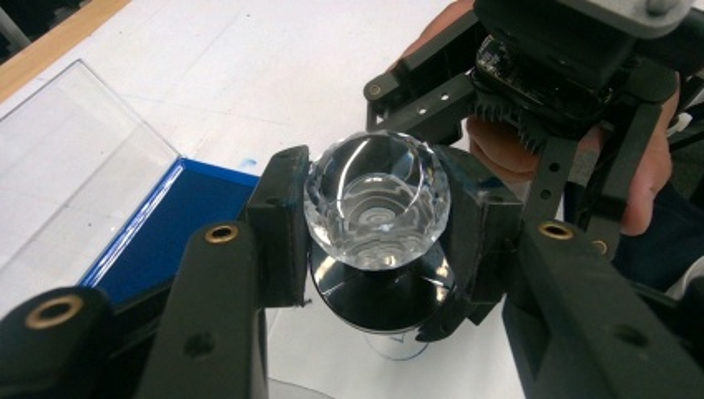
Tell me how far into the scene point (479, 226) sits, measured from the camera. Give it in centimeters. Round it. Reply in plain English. The distance from the camera to point (479, 226) comes out to 8 centimetres.
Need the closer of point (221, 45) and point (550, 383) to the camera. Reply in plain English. Of the two, point (221, 45) and point (550, 383), the one nearest the camera is point (550, 383).
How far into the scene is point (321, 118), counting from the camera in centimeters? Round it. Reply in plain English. From where the picture was taken, point (321, 118) is about 30 centimetres away.
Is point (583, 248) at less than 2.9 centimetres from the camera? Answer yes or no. No.
